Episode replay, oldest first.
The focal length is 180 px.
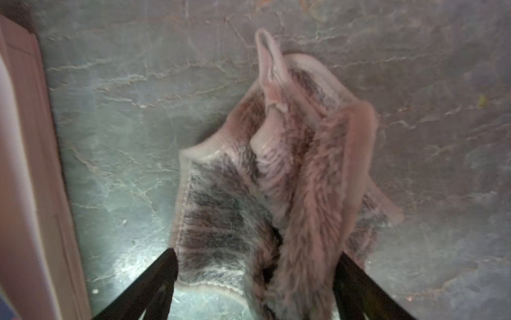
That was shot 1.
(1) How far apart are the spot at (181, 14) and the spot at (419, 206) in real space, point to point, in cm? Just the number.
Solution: 20.5
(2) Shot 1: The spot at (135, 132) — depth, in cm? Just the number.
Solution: 11.3
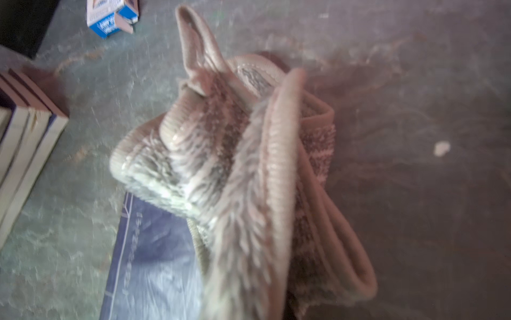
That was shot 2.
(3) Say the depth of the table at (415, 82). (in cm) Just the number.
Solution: 9.9
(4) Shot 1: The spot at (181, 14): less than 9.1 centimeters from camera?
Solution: No.
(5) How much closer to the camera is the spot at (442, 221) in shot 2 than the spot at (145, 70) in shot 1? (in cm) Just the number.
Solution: 2.5
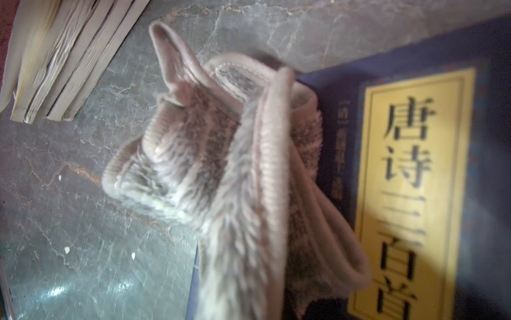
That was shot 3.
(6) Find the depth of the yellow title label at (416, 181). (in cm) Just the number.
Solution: 7.0
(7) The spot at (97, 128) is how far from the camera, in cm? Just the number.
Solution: 19.8
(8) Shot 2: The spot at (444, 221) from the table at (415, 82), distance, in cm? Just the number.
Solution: 6.7
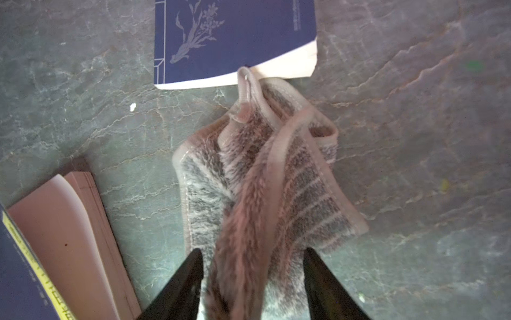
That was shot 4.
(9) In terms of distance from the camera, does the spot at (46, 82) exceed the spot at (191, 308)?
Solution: Yes.
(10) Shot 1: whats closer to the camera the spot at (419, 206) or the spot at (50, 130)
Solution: spot at (50, 130)
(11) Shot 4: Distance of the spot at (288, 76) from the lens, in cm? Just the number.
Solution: 14.5
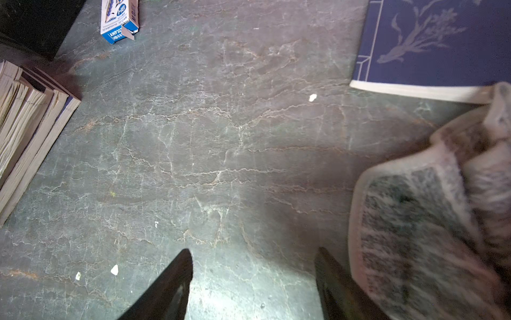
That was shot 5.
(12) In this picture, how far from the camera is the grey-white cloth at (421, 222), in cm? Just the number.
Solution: 11.7
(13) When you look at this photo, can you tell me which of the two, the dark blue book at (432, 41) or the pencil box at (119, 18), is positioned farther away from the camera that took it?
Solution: pencil box
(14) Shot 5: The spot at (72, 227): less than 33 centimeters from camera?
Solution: Yes.
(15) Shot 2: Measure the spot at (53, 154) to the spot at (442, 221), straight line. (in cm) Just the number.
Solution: 31.7
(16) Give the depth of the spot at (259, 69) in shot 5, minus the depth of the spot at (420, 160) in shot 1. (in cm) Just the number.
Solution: 4.7
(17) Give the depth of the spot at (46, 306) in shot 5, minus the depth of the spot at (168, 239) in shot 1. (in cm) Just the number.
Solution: 6.9
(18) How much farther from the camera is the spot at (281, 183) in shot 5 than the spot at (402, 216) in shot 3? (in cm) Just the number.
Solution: 8.0
